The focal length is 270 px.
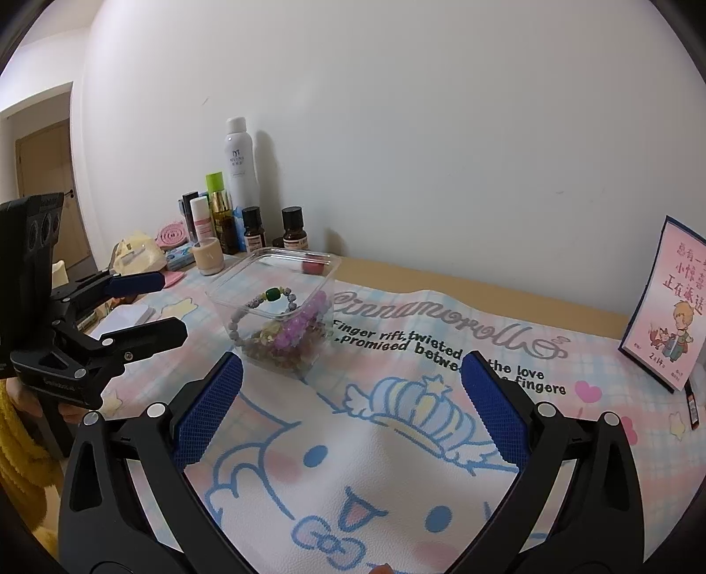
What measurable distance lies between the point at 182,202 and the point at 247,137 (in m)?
0.196

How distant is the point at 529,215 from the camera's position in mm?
283

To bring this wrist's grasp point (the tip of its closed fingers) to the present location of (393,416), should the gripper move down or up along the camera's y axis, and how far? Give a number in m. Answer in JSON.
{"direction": "down", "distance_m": 0.056}

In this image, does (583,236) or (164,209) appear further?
(164,209)

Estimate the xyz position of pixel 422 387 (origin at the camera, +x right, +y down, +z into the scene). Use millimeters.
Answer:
(53, 80, 190)

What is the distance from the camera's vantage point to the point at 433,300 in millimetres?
274

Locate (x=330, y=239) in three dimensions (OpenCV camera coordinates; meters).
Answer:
(-0.034, -0.068, 0.435)

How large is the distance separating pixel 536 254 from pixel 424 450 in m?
0.284

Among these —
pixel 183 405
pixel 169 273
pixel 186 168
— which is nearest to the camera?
pixel 183 405

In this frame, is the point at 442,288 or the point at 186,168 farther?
the point at 186,168

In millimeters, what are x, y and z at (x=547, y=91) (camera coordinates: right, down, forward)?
(247, -240, 210)

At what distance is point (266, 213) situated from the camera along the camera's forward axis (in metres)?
0.469

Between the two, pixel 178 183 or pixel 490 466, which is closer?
pixel 490 466

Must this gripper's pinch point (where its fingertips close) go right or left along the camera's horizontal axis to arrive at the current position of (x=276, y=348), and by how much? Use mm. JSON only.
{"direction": "left", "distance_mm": 61}

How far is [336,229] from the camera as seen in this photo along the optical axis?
0.423m

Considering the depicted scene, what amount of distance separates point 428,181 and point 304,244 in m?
0.200

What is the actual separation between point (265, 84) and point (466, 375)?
0.489 meters

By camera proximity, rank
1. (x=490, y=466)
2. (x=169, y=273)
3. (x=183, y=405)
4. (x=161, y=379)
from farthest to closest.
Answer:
(x=169, y=273), (x=161, y=379), (x=490, y=466), (x=183, y=405)

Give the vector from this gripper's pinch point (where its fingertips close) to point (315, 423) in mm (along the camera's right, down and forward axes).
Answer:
(-27, 64, 44)

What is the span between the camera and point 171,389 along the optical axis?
0.184 m

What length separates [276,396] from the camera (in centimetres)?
19.4

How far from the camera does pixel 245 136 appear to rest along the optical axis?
370 mm

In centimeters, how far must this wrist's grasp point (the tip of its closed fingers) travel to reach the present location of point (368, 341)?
11.9

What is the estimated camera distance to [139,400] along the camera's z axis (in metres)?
0.171

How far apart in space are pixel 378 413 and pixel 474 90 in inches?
14.57

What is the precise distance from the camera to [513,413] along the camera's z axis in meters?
0.064

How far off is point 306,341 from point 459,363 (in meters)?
0.131
